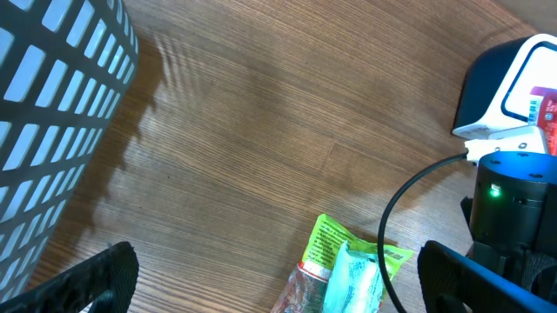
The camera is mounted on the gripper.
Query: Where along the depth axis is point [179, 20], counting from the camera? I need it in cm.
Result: Roughly 31.5cm from the viewpoint.
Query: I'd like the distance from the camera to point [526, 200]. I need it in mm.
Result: 182mm, roughly.
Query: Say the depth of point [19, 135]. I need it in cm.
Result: Somewhere near 15.4cm.
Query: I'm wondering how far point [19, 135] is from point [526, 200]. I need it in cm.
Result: Just about 30.8cm.
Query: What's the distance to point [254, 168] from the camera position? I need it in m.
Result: The depth is 0.338m.
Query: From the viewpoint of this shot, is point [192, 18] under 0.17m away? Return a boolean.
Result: False
